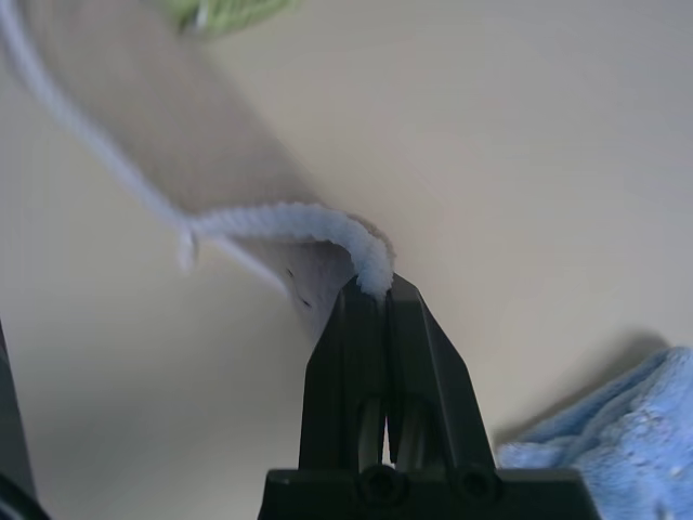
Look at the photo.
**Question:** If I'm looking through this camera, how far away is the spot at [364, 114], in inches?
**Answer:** 11.6 in

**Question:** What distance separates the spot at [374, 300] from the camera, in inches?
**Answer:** 4.3 in

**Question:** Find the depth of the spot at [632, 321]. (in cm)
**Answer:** 25.2 cm

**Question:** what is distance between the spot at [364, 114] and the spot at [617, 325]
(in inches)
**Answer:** 8.2 in

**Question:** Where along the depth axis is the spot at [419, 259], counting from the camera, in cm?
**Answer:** 27.1 cm

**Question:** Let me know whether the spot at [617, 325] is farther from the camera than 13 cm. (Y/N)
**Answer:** Y

